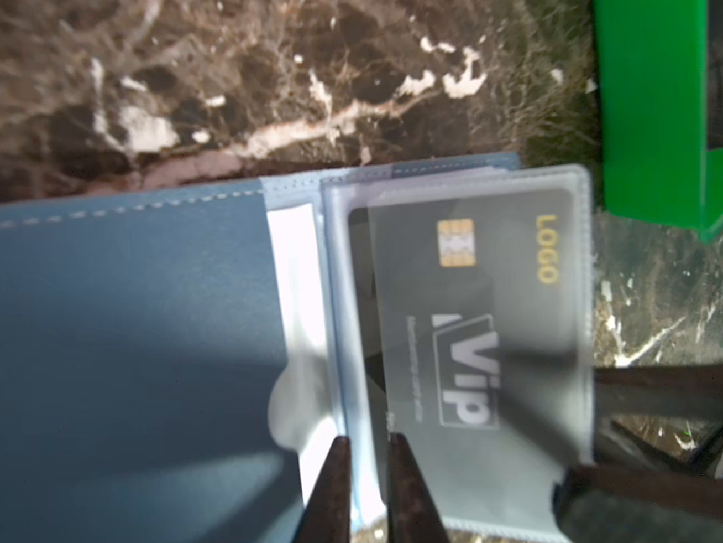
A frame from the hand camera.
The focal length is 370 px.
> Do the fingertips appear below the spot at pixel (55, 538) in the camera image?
no
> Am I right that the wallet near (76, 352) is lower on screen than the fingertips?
no
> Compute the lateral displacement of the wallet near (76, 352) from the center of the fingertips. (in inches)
2.0 inches left
